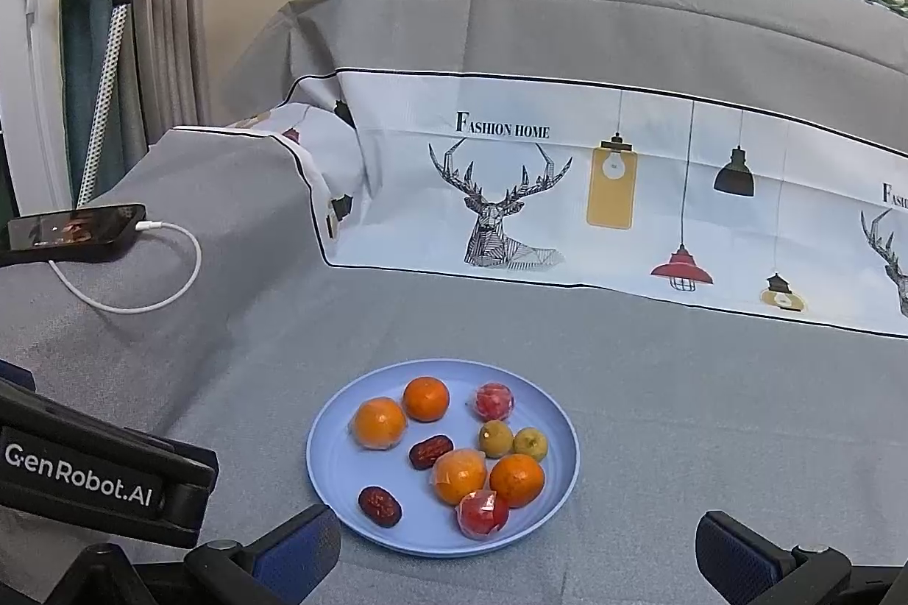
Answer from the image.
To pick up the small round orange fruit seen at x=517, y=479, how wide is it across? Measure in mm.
That'd be about 35 mm.
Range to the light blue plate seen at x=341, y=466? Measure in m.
It's roughly 0.387 m from the lens.
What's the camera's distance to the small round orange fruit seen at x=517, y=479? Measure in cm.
The small round orange fruit seen at x=517, y=479 sits about 36.2 cm away.
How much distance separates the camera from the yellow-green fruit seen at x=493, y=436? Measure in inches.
The camera is 15.9 in from the yellow-green fruit seen at x=493, y=436.
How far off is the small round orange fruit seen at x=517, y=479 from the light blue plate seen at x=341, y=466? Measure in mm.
It comes to 131 mm.
